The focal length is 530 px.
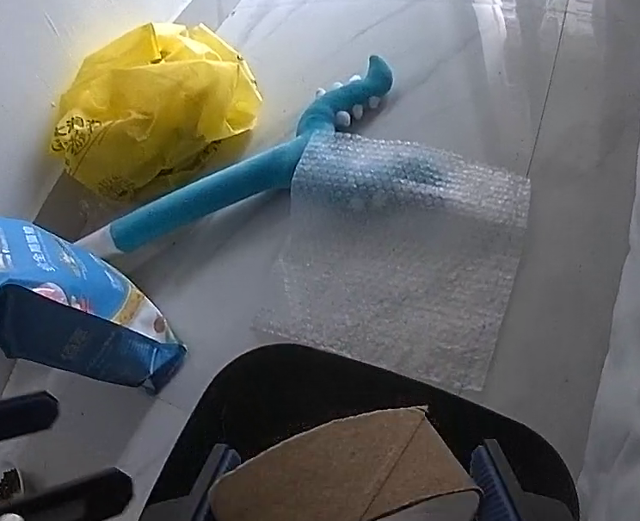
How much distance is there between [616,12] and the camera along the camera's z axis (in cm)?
71.8

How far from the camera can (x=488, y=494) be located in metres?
0.098

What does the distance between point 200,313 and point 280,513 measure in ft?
2.053

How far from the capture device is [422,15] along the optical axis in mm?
849

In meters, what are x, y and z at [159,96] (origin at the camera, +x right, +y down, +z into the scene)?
(-0.241, -0.248, 0.744)

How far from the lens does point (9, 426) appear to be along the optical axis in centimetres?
19.6

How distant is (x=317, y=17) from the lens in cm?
94.7

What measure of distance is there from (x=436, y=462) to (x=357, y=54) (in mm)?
843

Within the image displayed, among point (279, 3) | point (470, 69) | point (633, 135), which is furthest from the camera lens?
point (279, 3)

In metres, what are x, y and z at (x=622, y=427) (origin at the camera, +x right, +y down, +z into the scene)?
(0.123, 0.066, 0.182)

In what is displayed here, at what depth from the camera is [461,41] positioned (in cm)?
78.3

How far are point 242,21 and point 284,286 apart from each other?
675 millimetres

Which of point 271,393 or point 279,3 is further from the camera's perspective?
point 279,3

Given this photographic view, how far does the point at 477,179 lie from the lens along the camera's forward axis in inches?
24.77

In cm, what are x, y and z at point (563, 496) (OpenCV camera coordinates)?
(11.1, 10.7, 20.7)

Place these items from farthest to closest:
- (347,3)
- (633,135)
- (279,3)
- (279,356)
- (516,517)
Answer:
(279,3), (347,3), (633,135), (279,356), (516,517)

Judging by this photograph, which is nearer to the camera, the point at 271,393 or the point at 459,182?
the point at 271,393

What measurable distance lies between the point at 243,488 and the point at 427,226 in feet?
1.834

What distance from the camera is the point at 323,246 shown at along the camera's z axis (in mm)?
670

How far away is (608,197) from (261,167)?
450 mm

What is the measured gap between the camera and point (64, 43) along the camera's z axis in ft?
2.534

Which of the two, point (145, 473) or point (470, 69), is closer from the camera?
point (145, 473)

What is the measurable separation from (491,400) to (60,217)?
0.724 meters
